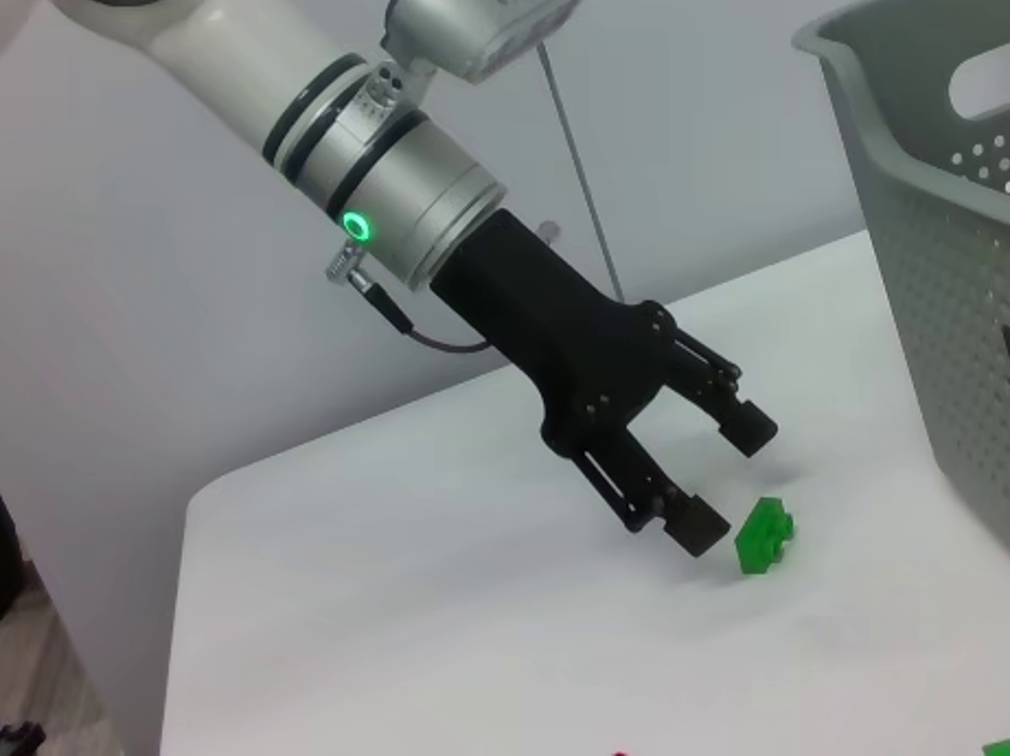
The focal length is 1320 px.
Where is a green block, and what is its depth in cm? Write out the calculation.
Pixel: (765, 533)
Endpoints: (743, 570), (783, 508)
Apparent span = sqrt((783 - 743)^2 + (570 - 508)^2) = 74 px
Actual span: about 3.0 cm
Distance = focal length * actual span / apparent span = 1320 * 3.0 / 74 = 53.5 cm
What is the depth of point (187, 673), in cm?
58.9
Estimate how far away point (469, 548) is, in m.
0.618
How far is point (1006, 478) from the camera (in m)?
0.456
